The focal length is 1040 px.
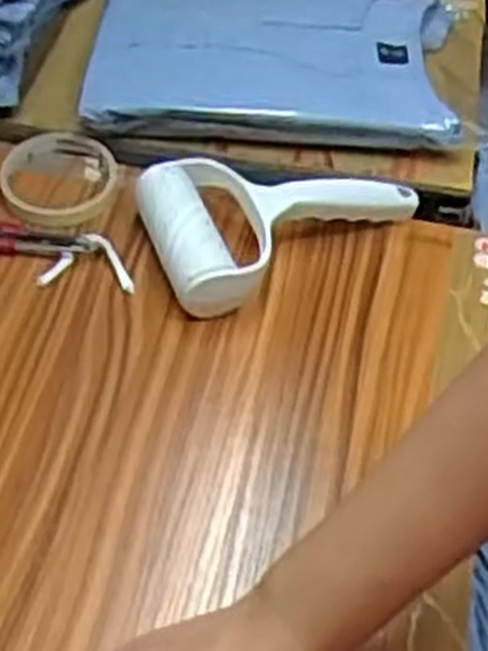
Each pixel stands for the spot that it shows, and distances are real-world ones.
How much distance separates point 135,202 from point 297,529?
265 mm

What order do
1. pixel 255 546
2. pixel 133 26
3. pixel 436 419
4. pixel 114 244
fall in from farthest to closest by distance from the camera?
pixel 133 26
pixel 114 244
pixel 255 546
pixel 436 419

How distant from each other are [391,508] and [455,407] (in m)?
0.051

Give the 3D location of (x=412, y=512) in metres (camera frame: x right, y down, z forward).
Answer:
(0.071, 0.078, 0.436)

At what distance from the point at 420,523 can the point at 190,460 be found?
192mm

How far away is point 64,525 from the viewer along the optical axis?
1.852ft

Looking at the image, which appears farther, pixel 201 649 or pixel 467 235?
pixel 467 235

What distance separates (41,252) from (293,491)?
0.245m

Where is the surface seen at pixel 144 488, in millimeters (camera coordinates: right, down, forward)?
(-56, 92, 584)

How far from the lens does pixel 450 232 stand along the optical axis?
2.427 ft

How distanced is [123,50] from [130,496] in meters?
0.369

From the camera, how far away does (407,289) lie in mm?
696

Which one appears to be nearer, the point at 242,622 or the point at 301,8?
the point at 242,622

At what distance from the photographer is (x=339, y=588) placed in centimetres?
44.8

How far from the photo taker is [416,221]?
73.9 cm

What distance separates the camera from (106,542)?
561 mm

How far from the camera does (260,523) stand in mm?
570

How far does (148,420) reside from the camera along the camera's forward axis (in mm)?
615

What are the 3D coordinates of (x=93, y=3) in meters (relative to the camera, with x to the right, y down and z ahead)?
(-0.130, -0.279, 0.899)

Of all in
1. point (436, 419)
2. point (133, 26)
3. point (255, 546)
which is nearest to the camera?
point (436, 419)

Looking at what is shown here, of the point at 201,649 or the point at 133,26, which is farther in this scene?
the point at 133,26

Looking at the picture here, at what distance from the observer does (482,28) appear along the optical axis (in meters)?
0.907

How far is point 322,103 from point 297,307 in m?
0.168
